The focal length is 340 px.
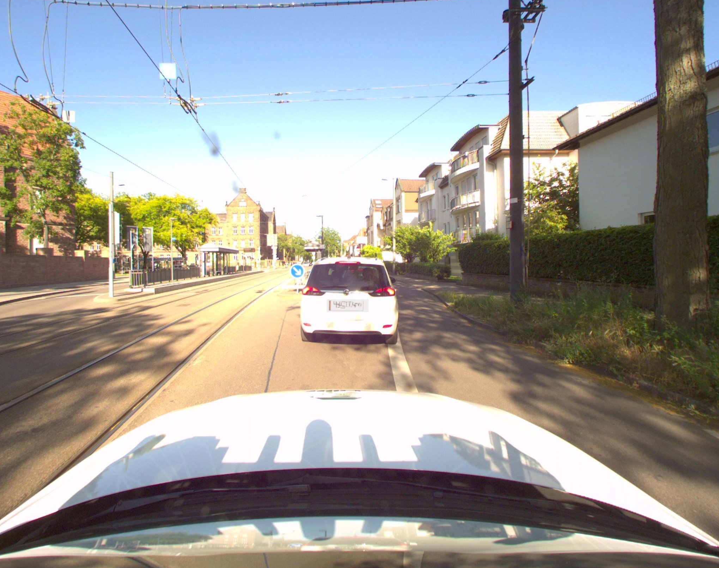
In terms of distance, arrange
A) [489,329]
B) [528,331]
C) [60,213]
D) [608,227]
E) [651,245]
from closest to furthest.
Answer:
[651,245], [528,331], [489,329], [608,227], [60,213]

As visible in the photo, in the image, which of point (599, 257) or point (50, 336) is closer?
point (50, 336)

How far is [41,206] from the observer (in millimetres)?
26882

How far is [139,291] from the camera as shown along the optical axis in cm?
1664

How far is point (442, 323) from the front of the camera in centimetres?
890

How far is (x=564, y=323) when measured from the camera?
6.23 meters

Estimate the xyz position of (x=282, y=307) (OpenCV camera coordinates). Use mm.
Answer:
(-2635, 761, 11469)

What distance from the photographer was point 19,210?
28004mm

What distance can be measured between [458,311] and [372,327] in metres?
5.34

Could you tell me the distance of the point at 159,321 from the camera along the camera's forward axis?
28.7 ft

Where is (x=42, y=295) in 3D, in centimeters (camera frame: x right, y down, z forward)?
(-1620, 60, 1613)

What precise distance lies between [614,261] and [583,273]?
125 centimetres

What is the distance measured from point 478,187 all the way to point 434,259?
6.68 m

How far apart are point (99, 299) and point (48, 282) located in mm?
15709

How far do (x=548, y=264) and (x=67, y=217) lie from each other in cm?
4519

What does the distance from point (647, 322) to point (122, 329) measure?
33.1 feet

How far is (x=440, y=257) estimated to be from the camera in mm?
35056

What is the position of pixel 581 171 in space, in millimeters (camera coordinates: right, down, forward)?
(10803, -5518, 17540)

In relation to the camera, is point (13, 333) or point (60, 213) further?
point (60, 213)

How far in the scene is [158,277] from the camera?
2177 centimetres

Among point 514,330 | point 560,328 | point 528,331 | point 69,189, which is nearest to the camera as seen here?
point 560,328

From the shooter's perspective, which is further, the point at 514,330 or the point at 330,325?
the point at 514,330

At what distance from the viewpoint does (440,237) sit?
34.9 m
